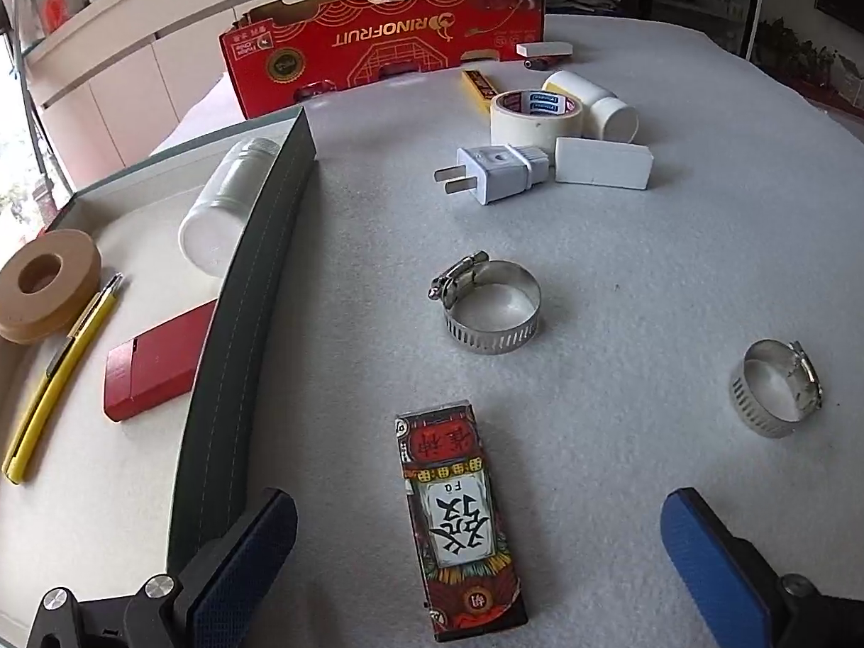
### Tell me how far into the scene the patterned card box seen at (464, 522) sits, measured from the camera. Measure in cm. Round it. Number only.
11

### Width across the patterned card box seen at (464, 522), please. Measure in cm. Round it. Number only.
2

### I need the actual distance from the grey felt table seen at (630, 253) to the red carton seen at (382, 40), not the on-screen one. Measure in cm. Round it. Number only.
30

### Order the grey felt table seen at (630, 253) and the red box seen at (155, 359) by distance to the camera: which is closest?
red box

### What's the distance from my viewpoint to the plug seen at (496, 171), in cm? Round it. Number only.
19

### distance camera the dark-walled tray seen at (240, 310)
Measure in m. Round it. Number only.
0.13

